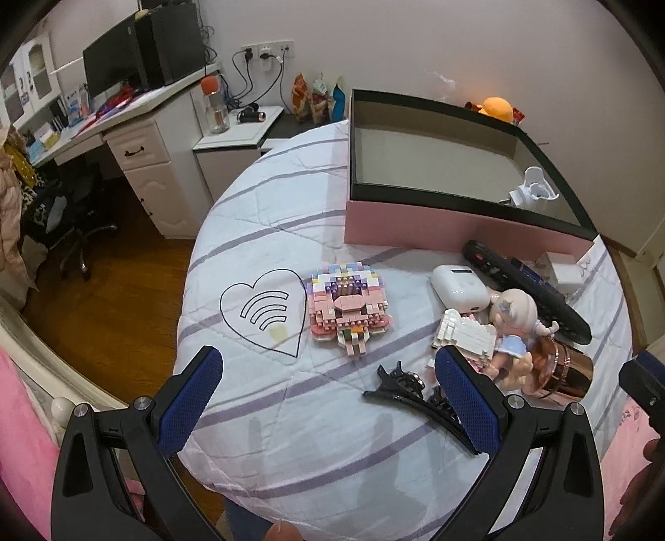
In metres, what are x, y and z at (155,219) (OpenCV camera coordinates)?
(-0.823, -0.264, 1.016)

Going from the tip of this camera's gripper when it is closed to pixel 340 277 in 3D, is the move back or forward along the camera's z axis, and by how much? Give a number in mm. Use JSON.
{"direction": "forward", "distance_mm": 37}

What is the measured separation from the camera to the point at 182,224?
3.460 feet

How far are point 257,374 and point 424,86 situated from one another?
121.4 centimetres

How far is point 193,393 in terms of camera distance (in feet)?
0.26

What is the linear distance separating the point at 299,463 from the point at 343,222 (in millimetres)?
188

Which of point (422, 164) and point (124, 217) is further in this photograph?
point (124, 217)

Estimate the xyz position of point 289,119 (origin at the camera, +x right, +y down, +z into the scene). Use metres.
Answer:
(-0.170, -0.699, 1.004)

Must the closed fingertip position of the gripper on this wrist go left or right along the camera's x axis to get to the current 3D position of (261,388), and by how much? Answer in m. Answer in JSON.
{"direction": "left", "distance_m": 0.041}

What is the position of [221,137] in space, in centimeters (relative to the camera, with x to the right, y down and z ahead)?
(-42.9, -55.4, 87.6)

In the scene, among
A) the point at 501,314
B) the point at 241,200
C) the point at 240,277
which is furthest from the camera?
the point at 241,200

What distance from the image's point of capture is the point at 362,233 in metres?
0.20

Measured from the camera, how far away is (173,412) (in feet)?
0.21

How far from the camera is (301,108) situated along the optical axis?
0.95m

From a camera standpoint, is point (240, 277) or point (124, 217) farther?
point (124, 217)

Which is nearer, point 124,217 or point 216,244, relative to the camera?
point 216,244

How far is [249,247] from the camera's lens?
8.06 inches

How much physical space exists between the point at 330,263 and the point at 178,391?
0.14 meters

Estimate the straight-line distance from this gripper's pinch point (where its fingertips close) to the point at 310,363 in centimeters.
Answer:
3.4

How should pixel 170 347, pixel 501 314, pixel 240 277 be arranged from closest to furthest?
pixel 501 314
pixel 240 277
pixel 170 347

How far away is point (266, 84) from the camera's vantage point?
93.0cm

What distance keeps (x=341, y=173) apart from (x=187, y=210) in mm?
959

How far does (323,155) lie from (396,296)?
0.19m

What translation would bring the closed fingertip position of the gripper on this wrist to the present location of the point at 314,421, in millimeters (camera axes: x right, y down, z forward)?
(-7, 53, 4)

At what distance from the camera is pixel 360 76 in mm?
865

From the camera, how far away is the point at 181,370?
156mm

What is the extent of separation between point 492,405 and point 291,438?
0.11m
